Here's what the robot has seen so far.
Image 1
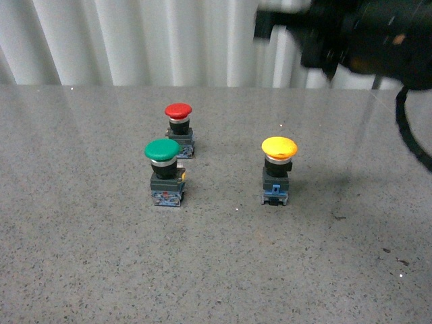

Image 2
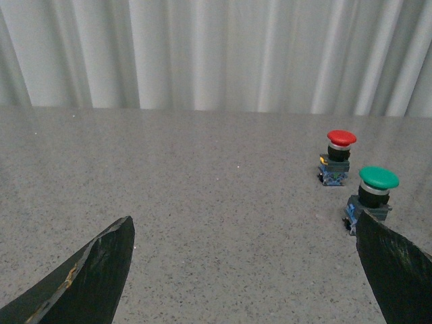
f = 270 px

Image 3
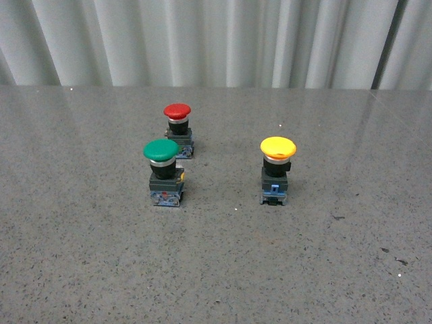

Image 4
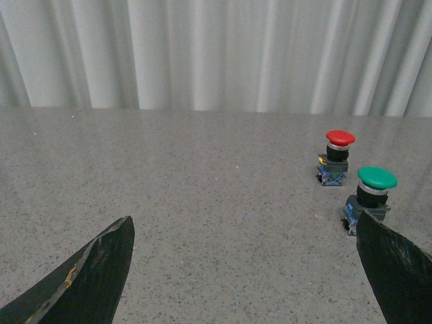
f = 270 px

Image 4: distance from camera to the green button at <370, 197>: 284 mm.
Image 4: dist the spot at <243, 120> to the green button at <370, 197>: 394 mm.
